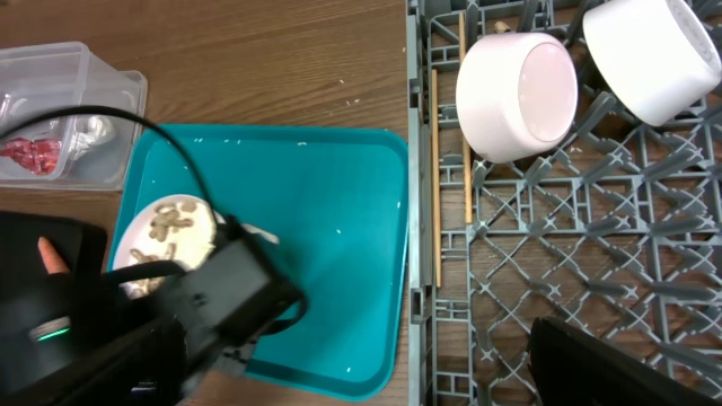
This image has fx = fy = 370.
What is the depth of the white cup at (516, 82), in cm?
30.4
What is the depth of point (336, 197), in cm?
44.5
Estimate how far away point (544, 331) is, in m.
0.089
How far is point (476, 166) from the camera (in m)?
0.326
